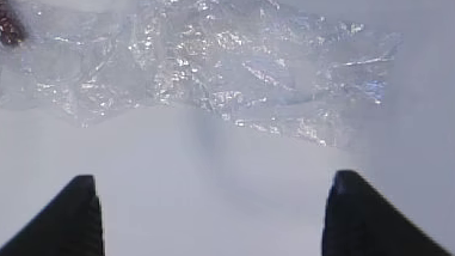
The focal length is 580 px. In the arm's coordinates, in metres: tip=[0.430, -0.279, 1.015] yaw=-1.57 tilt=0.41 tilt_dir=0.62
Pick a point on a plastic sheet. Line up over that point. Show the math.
Plastic sheet: pixel (190, 54)
Where the gripper would land: (296, 73)
Error right in the picture: about -0.064 m
Error up in the picture: about 0.011 m
Picture right, in the arm's axes = (cos(yaw), sin(yaw)) = (cos(-1.57), sin(-1.57)) = (0.001, -1.000)
Picture up, in the arm's axes = (-sin(yaw), cos(yaw)) = (1.000, 0.001)
Move = error right * picture right + error up * picture up = -0.064 * (0.001, -1.000) + 0.011 * (1.000, 0.001) = (0.011, 0.064) m
New position = tip + move = (0.430, -0.279) + (0.011, 0.064) = (0.441, -0.215) m
Distance to move = sqrt(0.011^2 + 0.064^2) = 0.065 m
Lined up before the move (within 0.02 m)? 0.065 >= 0.02, so no
